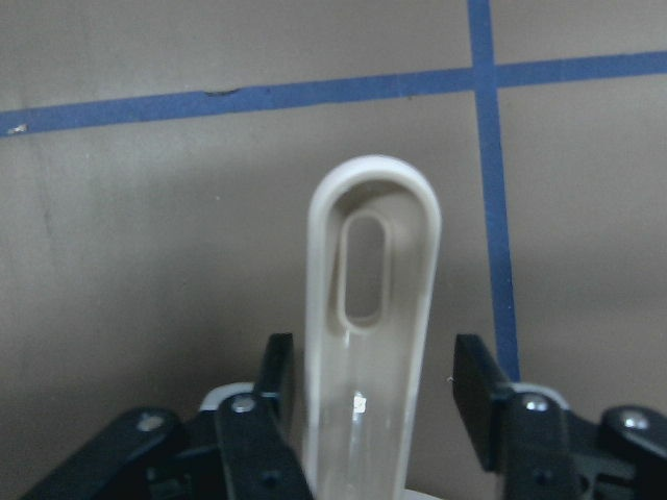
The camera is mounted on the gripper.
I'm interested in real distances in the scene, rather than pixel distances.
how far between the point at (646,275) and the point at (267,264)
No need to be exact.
17 cm.
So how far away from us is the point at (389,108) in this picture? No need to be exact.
20 cm.
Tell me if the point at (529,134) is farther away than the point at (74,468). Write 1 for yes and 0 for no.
1
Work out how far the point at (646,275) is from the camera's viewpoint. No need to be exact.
21 cm.
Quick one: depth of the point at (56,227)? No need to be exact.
20 cm.
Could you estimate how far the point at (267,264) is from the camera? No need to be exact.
20 cm.
